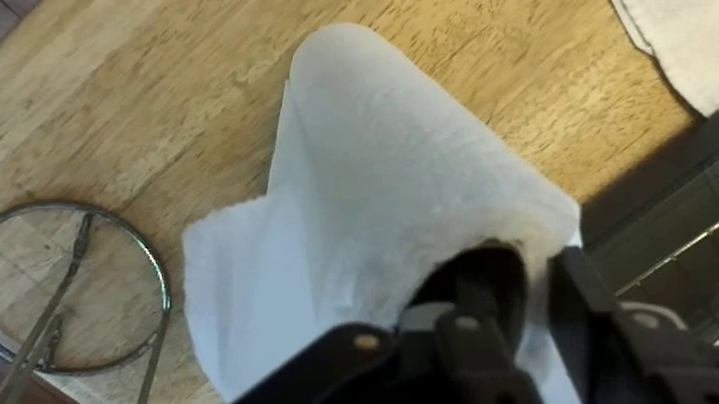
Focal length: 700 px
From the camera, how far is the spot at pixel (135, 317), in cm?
46.6

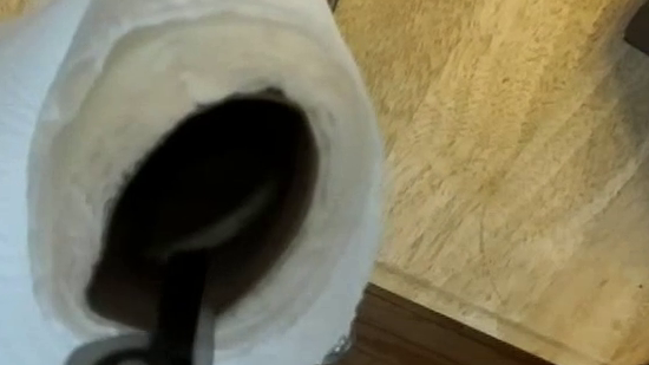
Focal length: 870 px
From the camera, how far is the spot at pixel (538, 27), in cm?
44.8

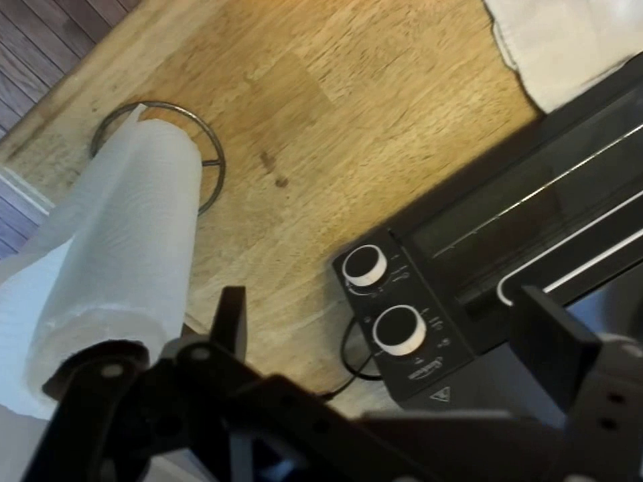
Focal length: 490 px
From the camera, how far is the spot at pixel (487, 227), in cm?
45.8

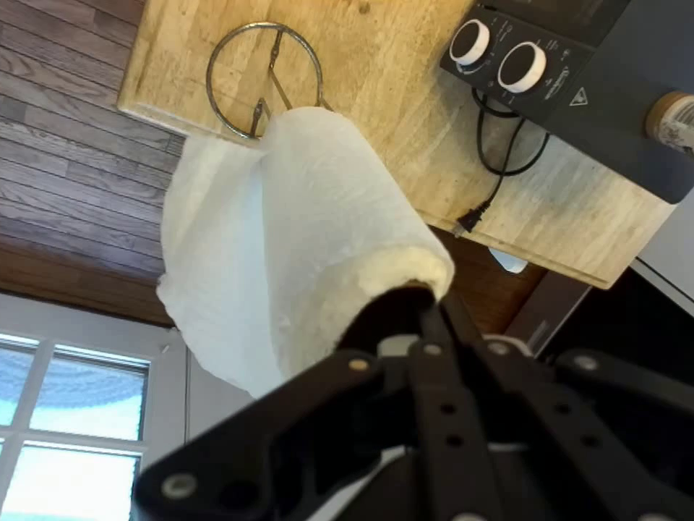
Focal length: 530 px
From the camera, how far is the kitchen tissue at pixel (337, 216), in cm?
17.2

